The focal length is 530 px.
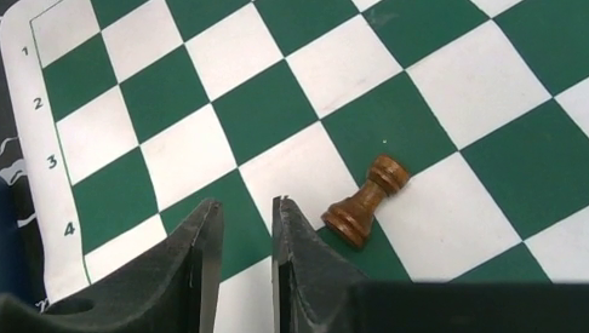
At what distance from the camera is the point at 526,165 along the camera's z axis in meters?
0.179

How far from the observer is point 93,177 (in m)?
0.230

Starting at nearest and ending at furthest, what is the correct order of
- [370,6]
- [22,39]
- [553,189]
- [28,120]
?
[553,189], [370,6], [28,120], [22,39]

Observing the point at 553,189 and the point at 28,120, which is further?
the point at 28,120

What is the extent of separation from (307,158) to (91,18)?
5.80 inches

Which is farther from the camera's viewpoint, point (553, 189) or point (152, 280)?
point (553, 189)

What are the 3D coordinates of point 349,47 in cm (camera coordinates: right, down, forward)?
(2.2, -4.9, 21.4)

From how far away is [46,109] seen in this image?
0.828 feet

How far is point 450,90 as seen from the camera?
7.70 inches

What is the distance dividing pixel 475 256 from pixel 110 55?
0.618ft

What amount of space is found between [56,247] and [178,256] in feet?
0.485

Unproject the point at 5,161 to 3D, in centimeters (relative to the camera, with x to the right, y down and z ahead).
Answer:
(-14.2, -0.2, 25.0)

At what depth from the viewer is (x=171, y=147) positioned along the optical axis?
223 mm

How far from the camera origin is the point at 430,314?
0.113ft

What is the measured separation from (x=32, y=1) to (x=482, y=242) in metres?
0.264

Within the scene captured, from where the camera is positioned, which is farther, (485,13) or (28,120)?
(28,120)

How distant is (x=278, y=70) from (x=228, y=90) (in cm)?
2.3

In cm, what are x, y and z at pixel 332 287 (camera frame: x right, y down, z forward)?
(0.6, 1.9, 8.2)

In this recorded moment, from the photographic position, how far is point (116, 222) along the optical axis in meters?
0.218

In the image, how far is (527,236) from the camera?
0.172 meters

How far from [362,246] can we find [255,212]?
0.142ft

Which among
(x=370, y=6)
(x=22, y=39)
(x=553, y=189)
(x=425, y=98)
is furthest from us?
(x=22, y=39)

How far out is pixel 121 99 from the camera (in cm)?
24.1
